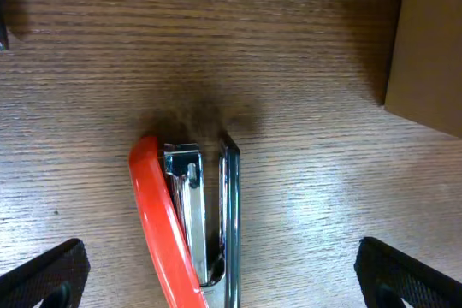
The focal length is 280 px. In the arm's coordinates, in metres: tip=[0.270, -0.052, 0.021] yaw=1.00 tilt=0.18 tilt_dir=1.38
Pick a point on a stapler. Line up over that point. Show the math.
Stapler: pixel (182, 231)
Spot straight below the gripper: (213, 209)
Gap right in the image: about -0.013 m
Gap up in the image: about -0.004 m
Image right, in the arm's axes = (cos(yaw), sin(yaw)) = (cos(1.00), sin(1.00)) = (0.540, 0.841)
Image up, in the arm's axes = (-sin(yaw), cos(yaw)) = (-0.841, 0.540)
Move = gap right * image right + gap up * image up = -0.013 * (0.540, 0.841) + (-0.004) * (-0.841, 0.540) = (-0.004, -0.013) m
Target = tip + move = (0.270, -0.052) + (-0.004, -0.013) = (0.266, -0.065) m
Length of the move = sqrt((-0.004)^2 + (-0.013)^2) = 0.014 m
Lined up before the move (within 0.02 m)? 0.014 < 0.02, so yes
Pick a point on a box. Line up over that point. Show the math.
Box: pixel (447, 68)
Spot straight below the gripper: (213, 209)
Gap right in the image: about 0.079 m
Gap up in the image: about 0.060 m
Image right, in the arm's axes = (cos(yaw), sin(yaw)) = (cos(1.00), sin(1.00)) = (0.540, 0.841)
Image up, in the arm's axes = (-sin(yaw), cos(yaw)) = (-0.841, 0.540)
Move = gap right * image right + gap up * image up = 0.079 * (0.540, 0.841) + 0.060 * (-0.841, 0.540) = (-0.008, 0.099) m
Target = tip + move = (0.270, -0.052) + (-0.008, 0.099) = (0.262, 0.047) m
Length of the move = sqrt((-0.008)^2 + 0.099^2) = 0.099 m
Lined up before the move (within 0.02 m)? 0.099 >= 0.02, so no
